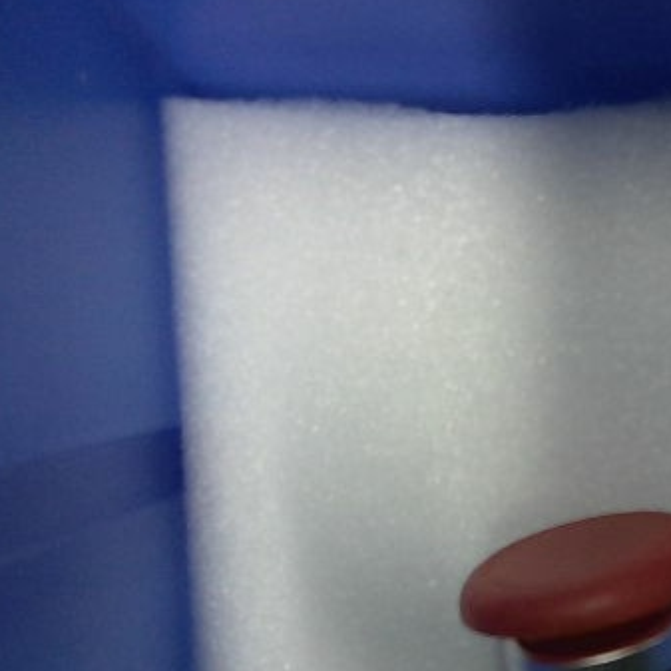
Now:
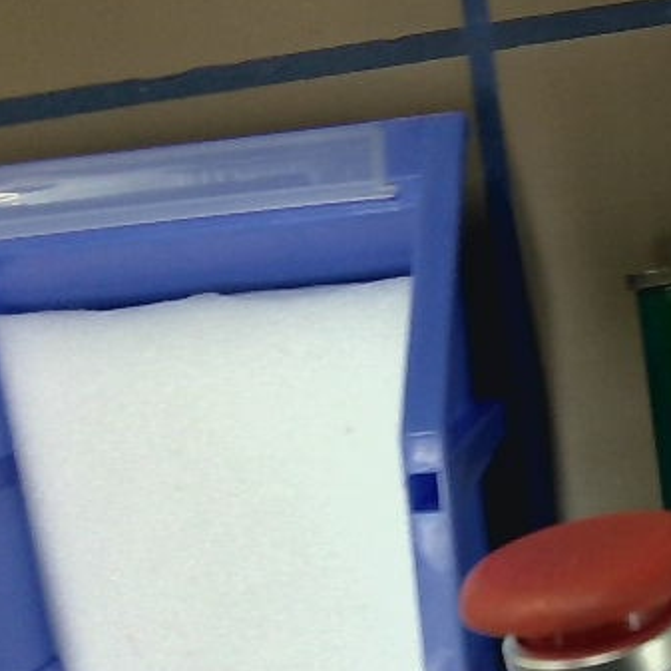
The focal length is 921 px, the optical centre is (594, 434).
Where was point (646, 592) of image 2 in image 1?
moved
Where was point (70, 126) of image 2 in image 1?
out of view
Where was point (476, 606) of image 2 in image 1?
moved
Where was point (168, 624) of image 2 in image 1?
out of view
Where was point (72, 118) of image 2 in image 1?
out of view
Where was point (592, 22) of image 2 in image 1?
out of view
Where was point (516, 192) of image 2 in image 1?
out of view
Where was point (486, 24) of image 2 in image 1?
out of view
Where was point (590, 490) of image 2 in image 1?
out of view
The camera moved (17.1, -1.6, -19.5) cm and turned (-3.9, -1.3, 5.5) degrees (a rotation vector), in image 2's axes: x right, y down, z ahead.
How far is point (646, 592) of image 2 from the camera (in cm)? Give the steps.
Match in image 1: it moved, so can't triangulate
Depth by eye ≈ 14.6 cm
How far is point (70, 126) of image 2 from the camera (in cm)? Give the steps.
Match in image 1: out of view, so can't triangulate
Depth by eye ≈ 35.1 cm
